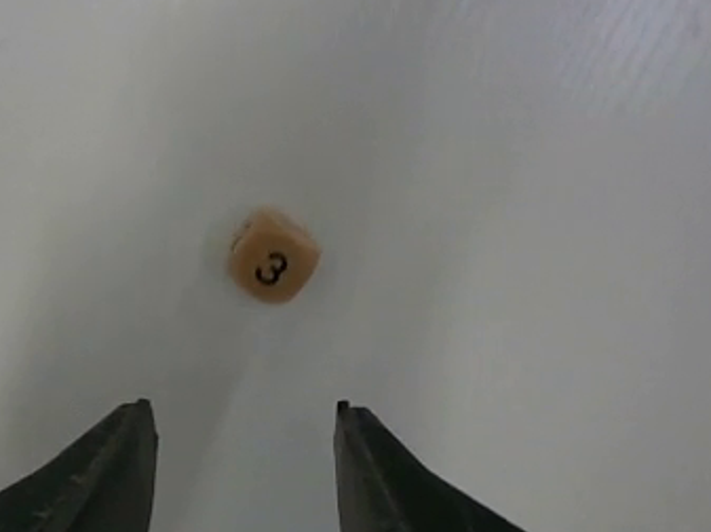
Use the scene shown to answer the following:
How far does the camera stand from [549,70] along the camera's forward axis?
0.589 feet

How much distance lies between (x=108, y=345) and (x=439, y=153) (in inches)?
3.37

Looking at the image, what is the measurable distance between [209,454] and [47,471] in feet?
0.305

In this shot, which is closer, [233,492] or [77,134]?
[77,134]

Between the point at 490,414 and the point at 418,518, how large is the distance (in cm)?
11.5

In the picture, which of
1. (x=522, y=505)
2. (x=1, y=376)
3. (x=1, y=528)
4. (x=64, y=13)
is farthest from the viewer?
(x=522, y=505)

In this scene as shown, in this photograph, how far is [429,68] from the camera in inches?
6.94

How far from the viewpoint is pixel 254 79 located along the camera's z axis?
0.172 meters

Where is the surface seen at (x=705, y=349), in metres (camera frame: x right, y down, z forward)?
(0.083, 0.020, 0.204)

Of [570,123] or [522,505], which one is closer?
[570,123]

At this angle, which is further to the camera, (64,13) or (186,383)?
(186,383)

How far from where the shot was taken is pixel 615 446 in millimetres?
209

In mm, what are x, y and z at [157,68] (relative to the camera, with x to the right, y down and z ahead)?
(-41, -40, 169)

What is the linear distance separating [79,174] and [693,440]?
161 millimetres

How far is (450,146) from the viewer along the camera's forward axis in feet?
0.596

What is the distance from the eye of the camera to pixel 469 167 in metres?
0.184

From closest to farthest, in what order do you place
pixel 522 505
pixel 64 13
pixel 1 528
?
pixel 1 528 → pixel 64 13 → pixel 522 505

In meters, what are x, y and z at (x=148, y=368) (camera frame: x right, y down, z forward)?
(-0.048, 0.024, 0.188)

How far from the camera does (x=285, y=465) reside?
20.0cm

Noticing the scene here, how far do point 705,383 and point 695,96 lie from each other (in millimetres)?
69

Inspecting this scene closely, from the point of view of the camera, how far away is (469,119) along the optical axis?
0.180m

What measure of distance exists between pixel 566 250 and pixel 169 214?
89mm

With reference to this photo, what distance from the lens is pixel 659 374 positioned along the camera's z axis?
0.205 m
